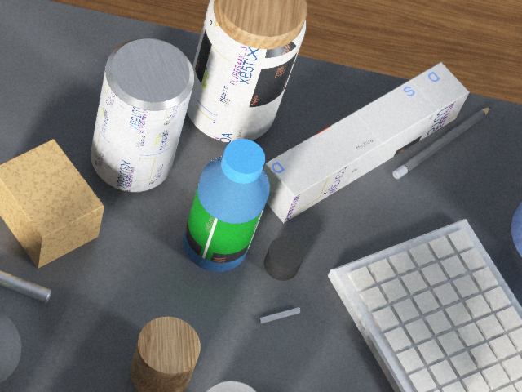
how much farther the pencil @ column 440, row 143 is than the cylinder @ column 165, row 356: 0.20 m.
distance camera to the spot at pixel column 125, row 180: 1.14 m.
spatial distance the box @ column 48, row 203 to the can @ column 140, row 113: 0.10 m.
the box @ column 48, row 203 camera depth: 1.09 m.
